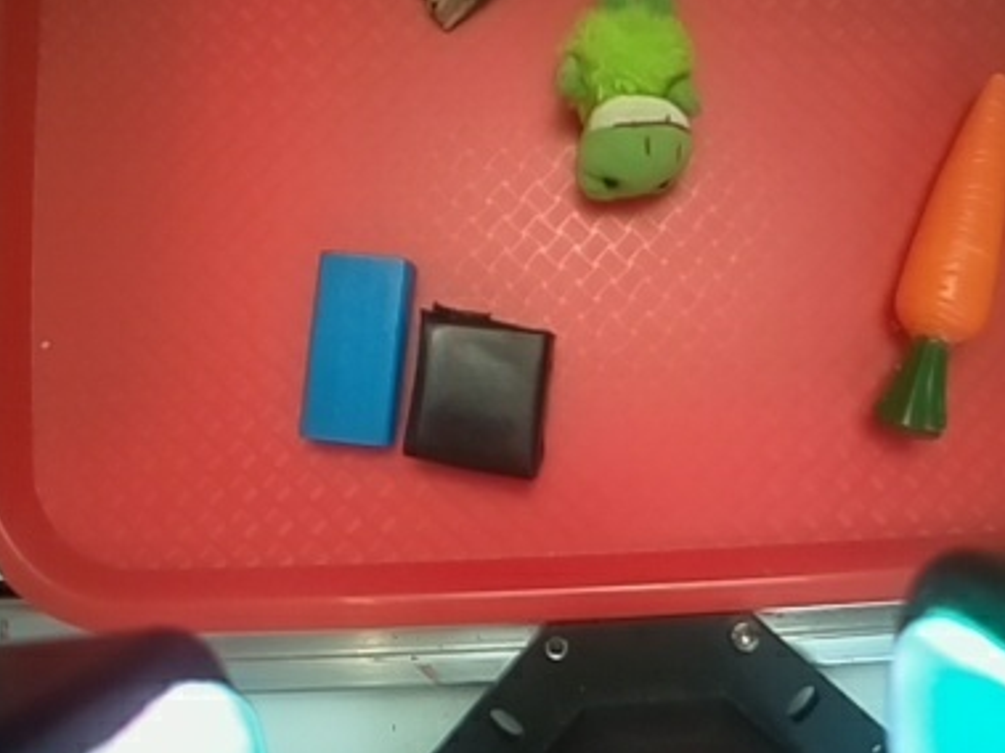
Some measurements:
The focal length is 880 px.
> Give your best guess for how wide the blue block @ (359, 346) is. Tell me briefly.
It's about 3.0 cm across.
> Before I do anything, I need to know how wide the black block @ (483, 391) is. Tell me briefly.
Approximately 4.2 cm.
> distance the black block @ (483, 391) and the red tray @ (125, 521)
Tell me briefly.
Estimated: 13.0 cm.
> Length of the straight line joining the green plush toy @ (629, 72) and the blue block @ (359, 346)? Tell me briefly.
12.2 cm or so.
